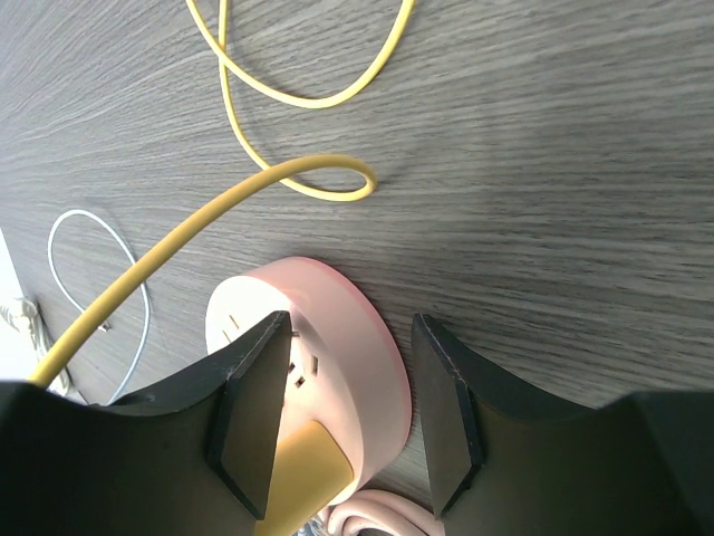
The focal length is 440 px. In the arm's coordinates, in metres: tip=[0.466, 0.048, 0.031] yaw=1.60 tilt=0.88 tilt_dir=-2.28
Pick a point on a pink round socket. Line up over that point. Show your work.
Pink round socket: at (348, 384)
Going straight down, the gripper lands at: (350, 320)
Gap right in the picture ≈ 0.010 m
Gap up in the picture ≈ -0.016 m
Picture right, in the arm's axes = (cos(yaw), sin(yaw)) = (cos(1.60), sin(1.60)) = (-0.029, 1.000)
Picture up, in the arm's axes = (-sin(yaw), cos(yaw)) = (-1.000, -0.029)
Move = gap right * picture right + gap up * picture up = 0.010 * (-0.029, 1.000) + (-0.016) * (-1.000, -0.029) = (0.016, 0.010) m
Target = tip + move = (0.466, 0.048) + (0.016, 0.010) = (0.482, 0.058) m
Distance to move = sqrt(0.016^2 + 0.010^2) = 0.019 m
Already lined up (within 0.02 m)? 0.019 < 0.02, so yes
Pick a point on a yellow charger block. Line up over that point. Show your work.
Yellow charger block: at (310, 469)
Going straight down, the gripper lands at: (350, 320)
Gap right in the picture ≈ 0.005 m (as if seen from straight overhead; perspective puts the point's pixel left of the landing spot)
Gap up in the picture ≈ -0.045 m
Picture right, in the arm's axes = (cos(yaw), sin(yaw)) = (cos(1.60), sin(1.60)) = (-0.029, 1.000)
Picture up, in the arm's axes = (-sin(yaw), cos(yaw)) = (-1.000, -0.029)
Move = gap right * picture right + gap up * picture up = 0.005 * (-0.029, 1.000) + (-0.045) * (-1.000, -0.029) = (0.045, 0.006) m
Target = tip + move = (0.466, 0.048) + (0.045, 0.006) = (0.511, 0.054) m
Distance to move = sqrt(0.045^2 + 0.006^2) = 0.045 m
Already lined up (within 0.02 m)? 0.045 >= 0.02, so no
